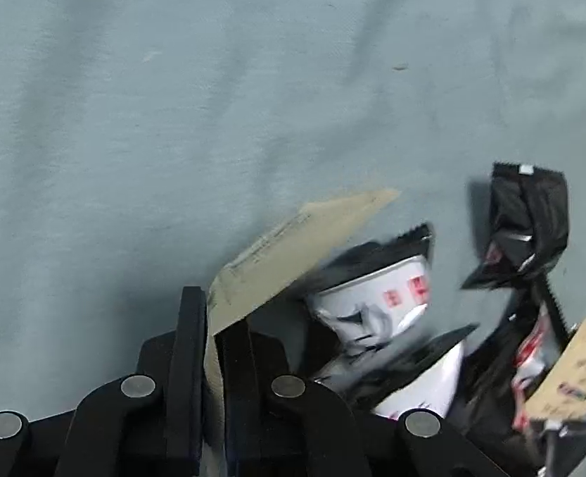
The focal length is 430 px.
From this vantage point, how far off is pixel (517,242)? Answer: It's roughly 173 millimetres from the lens.
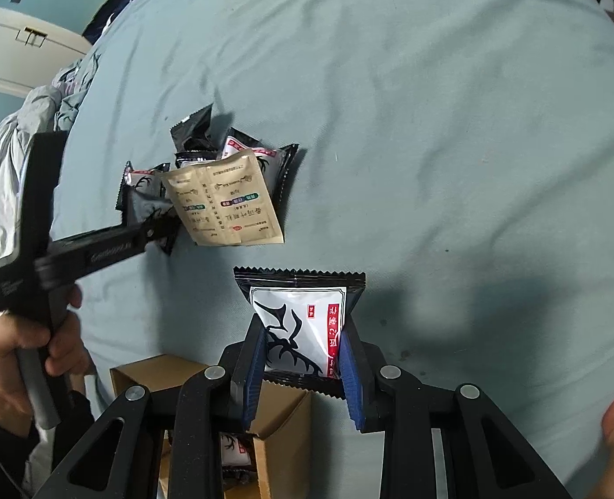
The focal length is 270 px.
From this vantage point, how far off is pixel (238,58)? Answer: It's roughly 241 millimetres from the lens.
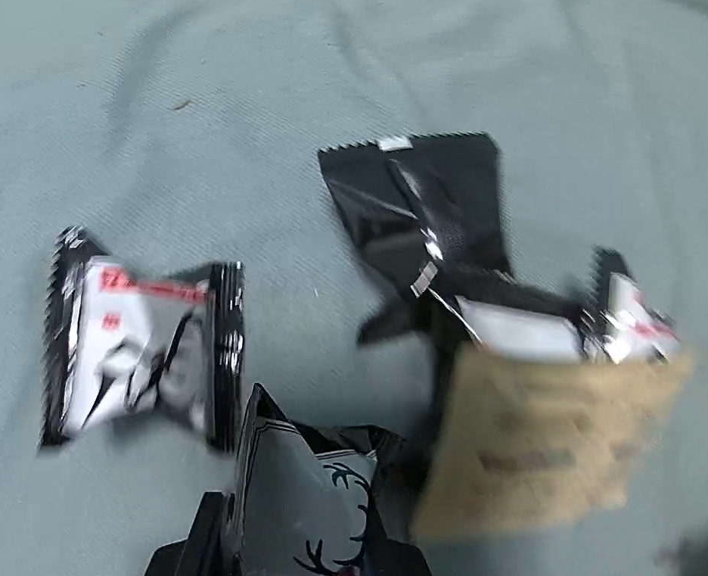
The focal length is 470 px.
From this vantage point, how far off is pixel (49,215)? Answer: It's roughly 126 millimetres from the lens.
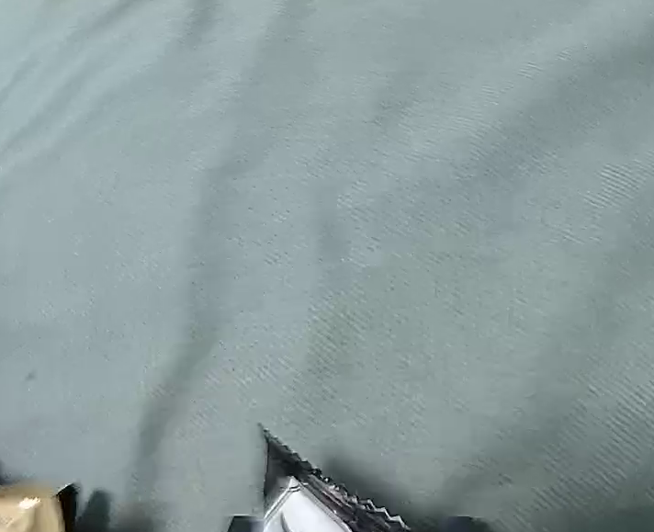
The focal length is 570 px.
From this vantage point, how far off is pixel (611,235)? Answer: It's roughly 100 millimetres from the lens.
